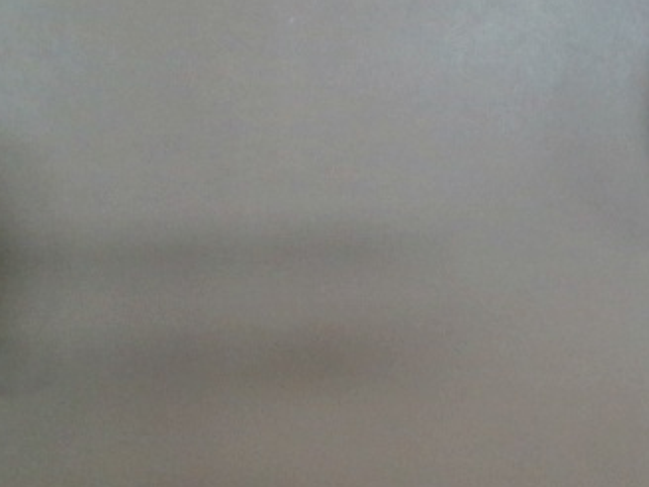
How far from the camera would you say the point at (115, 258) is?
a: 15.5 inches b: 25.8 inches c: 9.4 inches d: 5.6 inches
b
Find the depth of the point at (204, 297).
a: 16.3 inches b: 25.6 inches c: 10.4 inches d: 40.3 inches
b
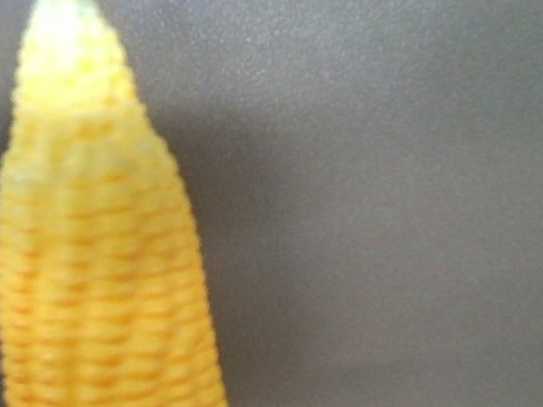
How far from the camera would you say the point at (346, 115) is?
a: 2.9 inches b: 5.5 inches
b
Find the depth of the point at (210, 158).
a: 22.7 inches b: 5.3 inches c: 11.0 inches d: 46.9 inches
b
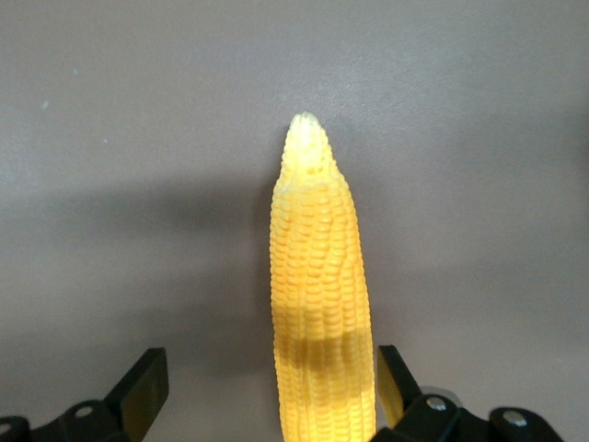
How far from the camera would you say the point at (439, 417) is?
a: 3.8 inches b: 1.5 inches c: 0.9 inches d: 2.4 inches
a
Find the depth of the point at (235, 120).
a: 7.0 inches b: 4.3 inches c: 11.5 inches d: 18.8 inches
a
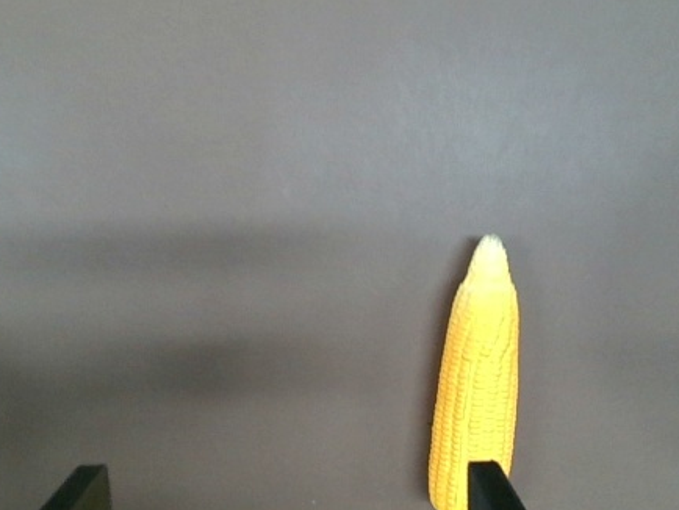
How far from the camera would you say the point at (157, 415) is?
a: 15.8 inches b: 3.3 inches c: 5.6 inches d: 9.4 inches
a
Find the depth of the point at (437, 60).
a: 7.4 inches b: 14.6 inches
b
